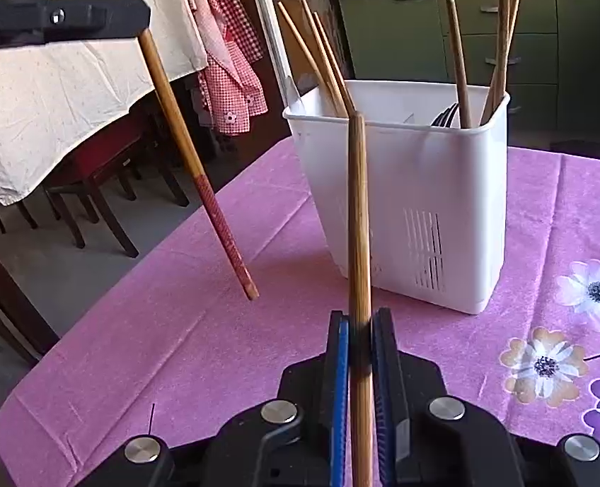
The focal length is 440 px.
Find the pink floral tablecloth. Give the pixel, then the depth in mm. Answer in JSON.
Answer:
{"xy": [569, 216], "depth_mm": 352}

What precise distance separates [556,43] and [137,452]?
1.822 meters

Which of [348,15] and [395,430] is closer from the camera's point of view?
[395,430]

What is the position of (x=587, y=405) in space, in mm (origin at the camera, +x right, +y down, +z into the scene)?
(180, 108, 220)

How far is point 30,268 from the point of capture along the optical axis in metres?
2.092

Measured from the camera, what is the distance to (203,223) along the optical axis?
51.6cm

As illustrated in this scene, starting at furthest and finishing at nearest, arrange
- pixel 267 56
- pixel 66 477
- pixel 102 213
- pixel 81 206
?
pixel 81 206 > pixel 102 213 > pixel 267 56 > pixel 66 477

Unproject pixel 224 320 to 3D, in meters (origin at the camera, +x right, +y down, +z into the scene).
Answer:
(-0.067, 0.068, 0.380)

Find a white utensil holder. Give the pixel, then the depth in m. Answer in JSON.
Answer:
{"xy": [414, 195], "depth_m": 0.260}

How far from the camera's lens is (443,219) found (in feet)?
0.849

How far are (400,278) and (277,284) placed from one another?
120 millimetres

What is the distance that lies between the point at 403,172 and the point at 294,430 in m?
0.201

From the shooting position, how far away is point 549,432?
21.8 cm

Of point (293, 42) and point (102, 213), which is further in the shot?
point (102, 213)

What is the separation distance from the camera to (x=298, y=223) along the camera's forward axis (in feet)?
1.520

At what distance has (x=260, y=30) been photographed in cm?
120.1

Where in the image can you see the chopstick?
(173,110)

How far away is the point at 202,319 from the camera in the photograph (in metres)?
0.388

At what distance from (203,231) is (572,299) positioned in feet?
1.278

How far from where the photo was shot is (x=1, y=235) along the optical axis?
258.8cm
